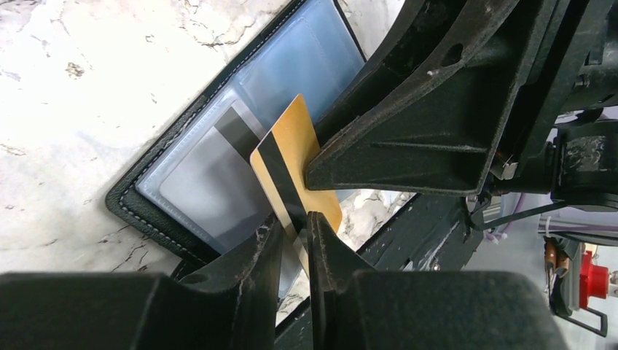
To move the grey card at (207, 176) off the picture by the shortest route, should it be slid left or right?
Left
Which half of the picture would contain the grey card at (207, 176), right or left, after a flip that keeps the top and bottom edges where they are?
Right
